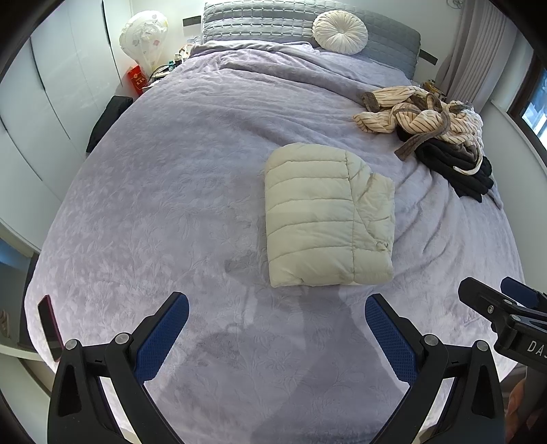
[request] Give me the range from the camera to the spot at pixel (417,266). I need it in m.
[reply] 0.404 m
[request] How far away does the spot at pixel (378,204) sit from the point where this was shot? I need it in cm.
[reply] 35.5 cm
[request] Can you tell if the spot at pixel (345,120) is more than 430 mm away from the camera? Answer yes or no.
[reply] yes
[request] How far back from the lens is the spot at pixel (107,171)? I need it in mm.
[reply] 487 mm
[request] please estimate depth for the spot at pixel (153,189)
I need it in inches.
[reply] 18.3 in
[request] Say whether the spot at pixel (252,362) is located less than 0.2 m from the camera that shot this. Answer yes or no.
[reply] no
